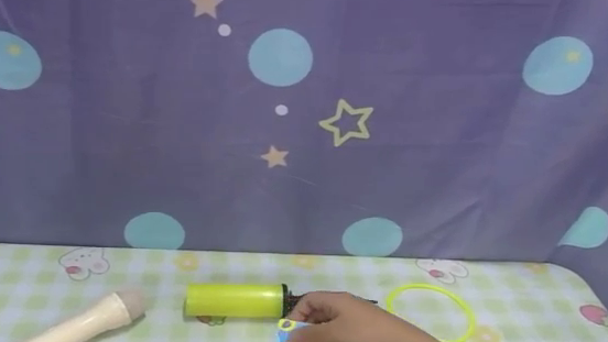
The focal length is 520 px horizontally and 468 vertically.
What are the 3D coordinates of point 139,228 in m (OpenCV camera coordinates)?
(-0.230, 0.090, 0.710)

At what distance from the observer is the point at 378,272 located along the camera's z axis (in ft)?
2.464

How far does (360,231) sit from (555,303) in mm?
279

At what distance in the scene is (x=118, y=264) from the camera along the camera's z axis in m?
0.705

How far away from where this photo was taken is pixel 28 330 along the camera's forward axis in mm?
585

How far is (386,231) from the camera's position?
756mm

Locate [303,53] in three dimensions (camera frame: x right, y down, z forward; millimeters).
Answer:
(-2, -146, 595)

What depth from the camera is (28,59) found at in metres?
0.553

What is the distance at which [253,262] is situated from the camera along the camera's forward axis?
76.9cm

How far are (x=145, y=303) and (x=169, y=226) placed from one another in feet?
0.404

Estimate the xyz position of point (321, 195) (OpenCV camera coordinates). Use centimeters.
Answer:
(2.2, 3.7, 70.8)

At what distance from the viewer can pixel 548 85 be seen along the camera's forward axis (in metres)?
0.643

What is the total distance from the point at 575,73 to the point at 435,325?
14.56 inches

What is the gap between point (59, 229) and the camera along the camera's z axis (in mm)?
702

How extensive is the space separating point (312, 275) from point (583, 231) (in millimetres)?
390

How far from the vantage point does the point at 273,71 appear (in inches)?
23.83

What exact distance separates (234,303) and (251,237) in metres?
0.130
